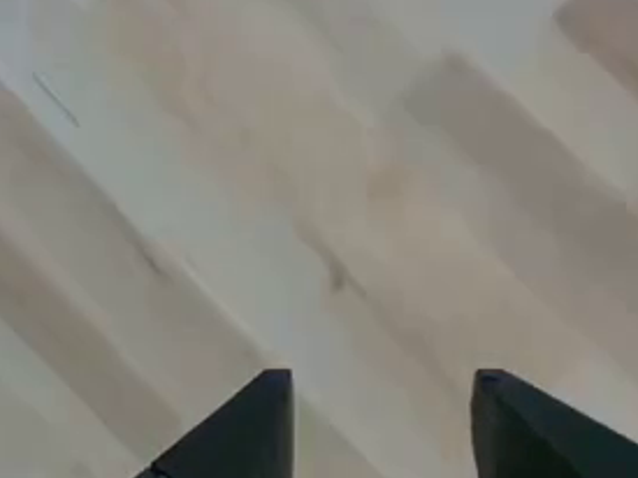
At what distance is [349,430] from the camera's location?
286 millimetres

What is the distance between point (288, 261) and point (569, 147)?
112 millimetres

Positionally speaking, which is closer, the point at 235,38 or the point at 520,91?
the point at 520,91

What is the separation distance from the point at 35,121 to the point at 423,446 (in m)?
0.205

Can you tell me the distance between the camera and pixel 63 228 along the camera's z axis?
0.314 m

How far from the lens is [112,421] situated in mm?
308

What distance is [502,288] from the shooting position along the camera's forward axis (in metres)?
0.275

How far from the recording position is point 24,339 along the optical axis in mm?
317

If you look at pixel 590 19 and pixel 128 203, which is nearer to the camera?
pixel 590 19

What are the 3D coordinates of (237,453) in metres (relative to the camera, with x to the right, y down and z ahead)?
(-0.008, 0.022, 0.077)

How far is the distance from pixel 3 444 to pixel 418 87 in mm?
227

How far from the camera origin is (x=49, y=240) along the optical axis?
0.316 m

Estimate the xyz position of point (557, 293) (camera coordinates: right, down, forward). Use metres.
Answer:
(0.087, 0.020, 0.271)

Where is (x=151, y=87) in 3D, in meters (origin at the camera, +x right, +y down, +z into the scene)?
(-0.067, -0.061, 0.307)

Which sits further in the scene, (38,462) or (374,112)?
(38,462)

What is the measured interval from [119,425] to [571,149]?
20.7cm

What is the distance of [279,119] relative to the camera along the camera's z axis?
0.969 feet

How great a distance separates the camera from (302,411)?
29.0 cm

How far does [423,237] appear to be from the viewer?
0.282 m

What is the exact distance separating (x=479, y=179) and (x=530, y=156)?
2.0cm

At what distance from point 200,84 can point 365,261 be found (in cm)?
9.6
